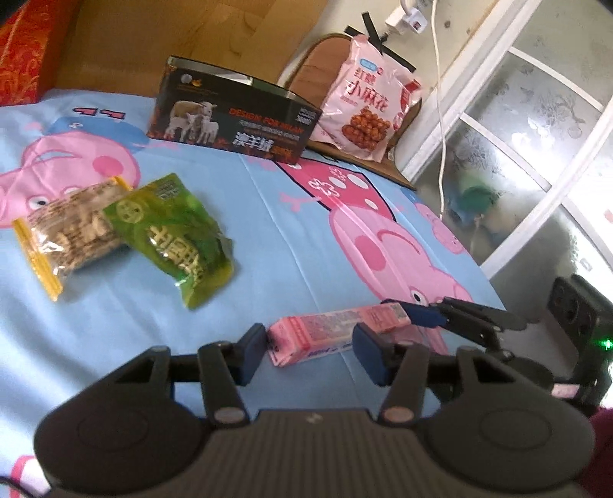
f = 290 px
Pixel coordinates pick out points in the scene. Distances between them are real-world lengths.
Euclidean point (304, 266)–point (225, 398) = 17 cm
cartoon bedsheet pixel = (276, 238)
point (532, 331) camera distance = 18 cm
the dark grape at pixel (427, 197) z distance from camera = Can't see any dark grape
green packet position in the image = (180, 238)
